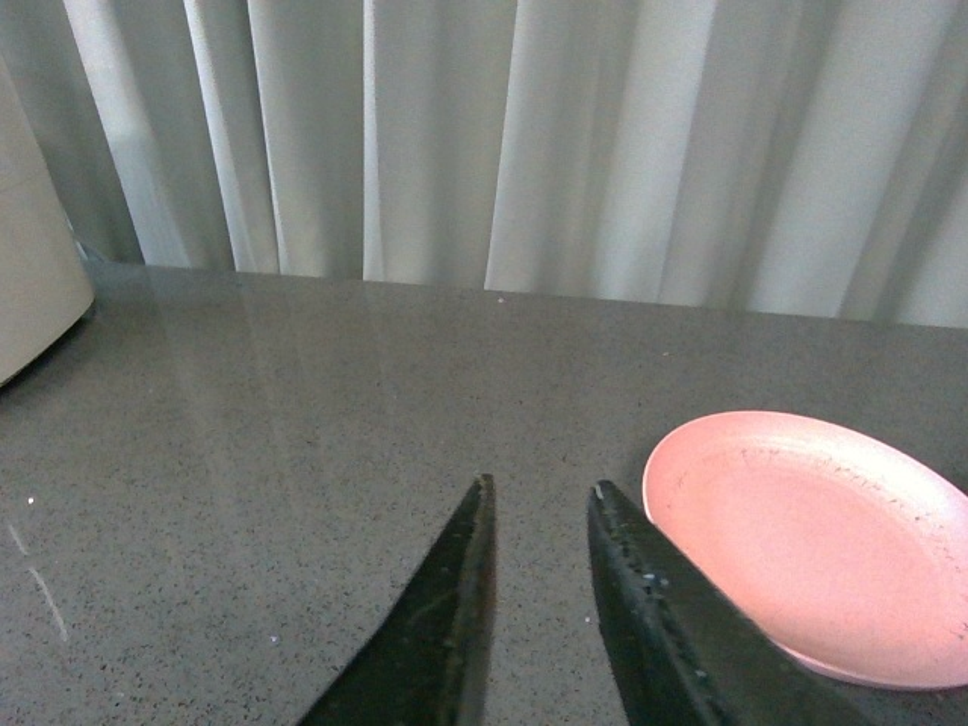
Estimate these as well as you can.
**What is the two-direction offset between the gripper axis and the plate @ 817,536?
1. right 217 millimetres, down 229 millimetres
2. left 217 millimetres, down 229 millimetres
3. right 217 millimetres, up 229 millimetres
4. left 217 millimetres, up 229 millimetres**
1

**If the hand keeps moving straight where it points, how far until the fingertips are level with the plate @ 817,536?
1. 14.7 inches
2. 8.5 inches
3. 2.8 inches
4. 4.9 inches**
2

